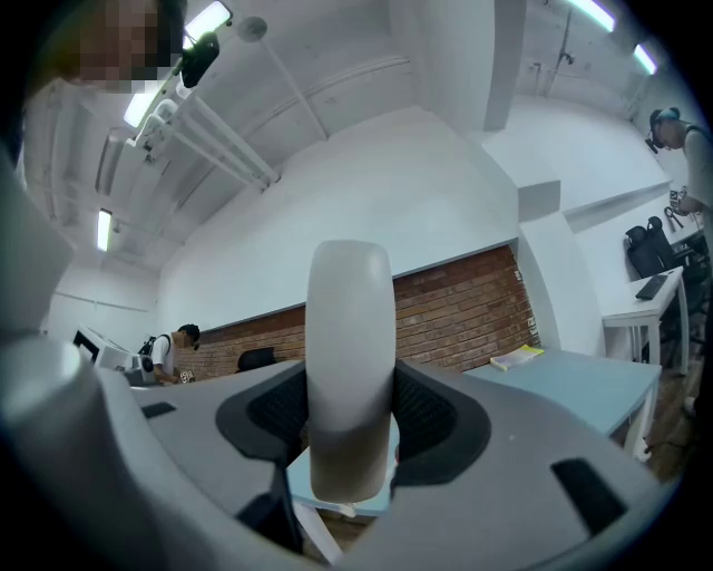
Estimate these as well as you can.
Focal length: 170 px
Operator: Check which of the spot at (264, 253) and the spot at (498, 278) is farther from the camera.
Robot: spot at (264, 253)
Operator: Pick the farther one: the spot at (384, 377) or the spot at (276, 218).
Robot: spot at (276, 218)
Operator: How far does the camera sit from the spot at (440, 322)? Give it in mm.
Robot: 939
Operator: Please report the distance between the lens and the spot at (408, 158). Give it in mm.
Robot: 1078
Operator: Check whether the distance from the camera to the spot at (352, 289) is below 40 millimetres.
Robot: no
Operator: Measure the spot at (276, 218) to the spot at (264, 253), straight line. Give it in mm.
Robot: 347
